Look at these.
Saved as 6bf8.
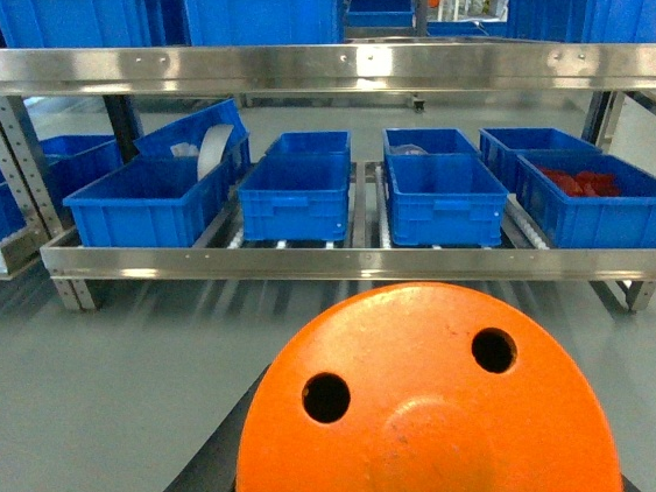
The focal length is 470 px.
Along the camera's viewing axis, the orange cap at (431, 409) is 0.072 meters out.
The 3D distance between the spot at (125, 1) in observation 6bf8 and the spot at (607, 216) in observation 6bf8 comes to 1.337 meters.
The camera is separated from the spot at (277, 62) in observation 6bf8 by 1.045 meters.
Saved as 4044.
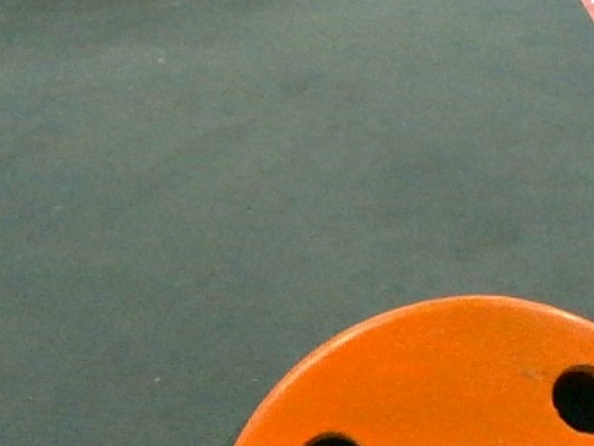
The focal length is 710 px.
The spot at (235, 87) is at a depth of 0.920 meters.
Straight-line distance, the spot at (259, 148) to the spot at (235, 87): 0.189 meters.
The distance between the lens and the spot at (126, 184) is 0.707 meters.
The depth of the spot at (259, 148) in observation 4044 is 0.761 meters.
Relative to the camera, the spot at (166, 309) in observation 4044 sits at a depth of 0.532 meters.
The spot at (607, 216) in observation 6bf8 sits 1.274 meters from the camera.
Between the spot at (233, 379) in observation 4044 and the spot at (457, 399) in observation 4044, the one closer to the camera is the spot at (457, 399) in observation 4044.
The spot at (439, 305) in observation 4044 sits 0.070 meters from the camera.
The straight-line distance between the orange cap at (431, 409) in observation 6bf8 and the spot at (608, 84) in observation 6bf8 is 1.212 meters.
